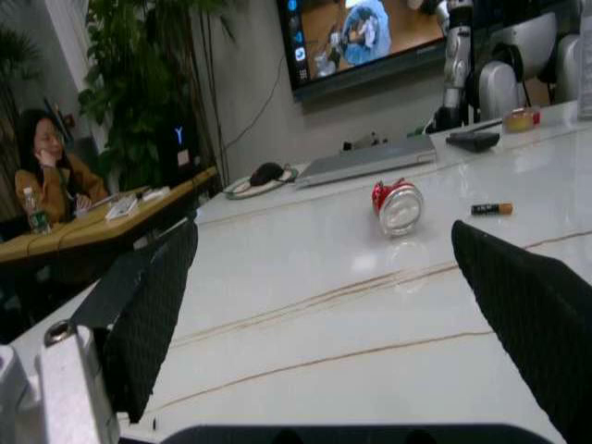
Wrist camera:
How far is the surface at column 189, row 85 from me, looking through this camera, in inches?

99.5 inches

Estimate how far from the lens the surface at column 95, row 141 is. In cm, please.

267.1 centimetres

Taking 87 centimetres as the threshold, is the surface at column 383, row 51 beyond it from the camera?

Yes

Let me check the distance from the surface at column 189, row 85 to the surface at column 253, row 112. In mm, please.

564 millimetres

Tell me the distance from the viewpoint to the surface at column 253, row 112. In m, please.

2.633 metres

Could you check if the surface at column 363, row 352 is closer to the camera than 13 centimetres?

No

